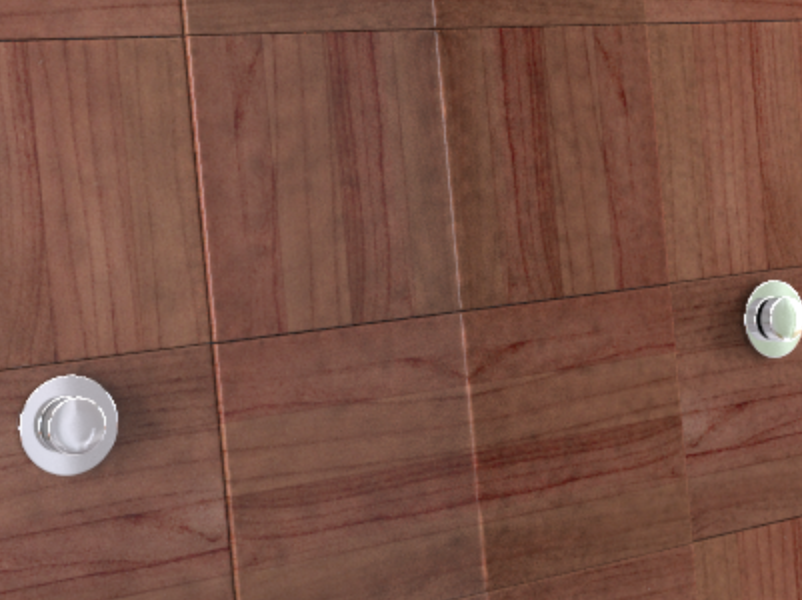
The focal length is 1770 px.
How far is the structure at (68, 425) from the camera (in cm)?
172.8
